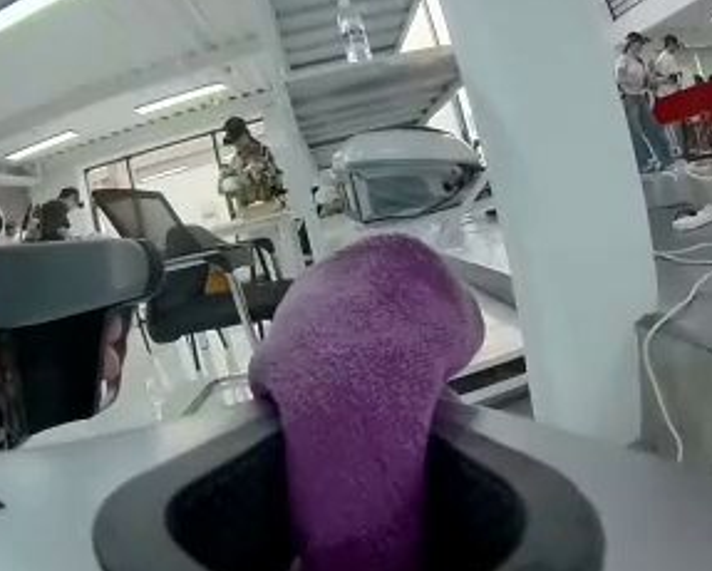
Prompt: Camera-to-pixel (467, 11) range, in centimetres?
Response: I'd say 62.6 cm.

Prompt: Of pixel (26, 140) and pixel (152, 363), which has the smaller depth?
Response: Pixel (152, 363).

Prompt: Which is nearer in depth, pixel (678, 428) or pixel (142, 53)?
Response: Pixel (678, 428), I think.

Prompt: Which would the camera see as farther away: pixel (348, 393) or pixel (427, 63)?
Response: I think pixel (427, 63).

